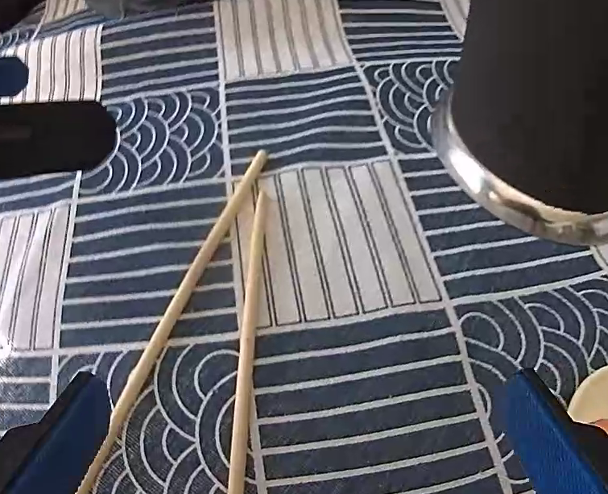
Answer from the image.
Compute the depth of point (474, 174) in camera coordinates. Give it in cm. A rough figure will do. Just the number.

20

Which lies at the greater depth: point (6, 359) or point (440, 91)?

point (440, 91)

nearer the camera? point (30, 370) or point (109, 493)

point (109, 493)

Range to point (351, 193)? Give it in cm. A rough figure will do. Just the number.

21

